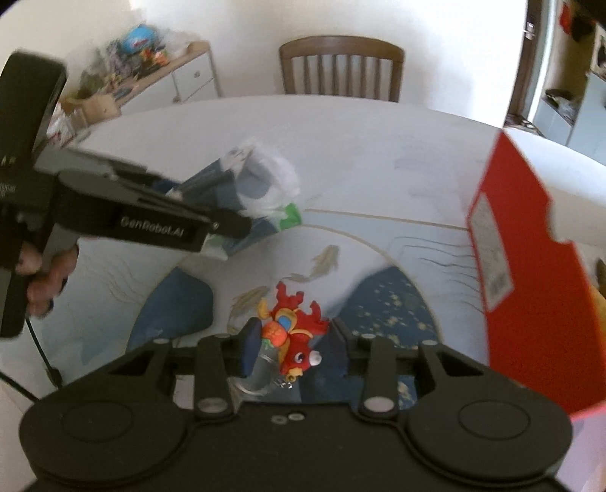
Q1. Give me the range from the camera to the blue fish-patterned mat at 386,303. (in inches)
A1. Approximately 8.0 inches.

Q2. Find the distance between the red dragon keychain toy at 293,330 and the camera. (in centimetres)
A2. Approximately 13.7 centimetres.

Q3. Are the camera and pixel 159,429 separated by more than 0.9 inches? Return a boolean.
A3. True

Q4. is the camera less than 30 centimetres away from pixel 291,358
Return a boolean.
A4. True

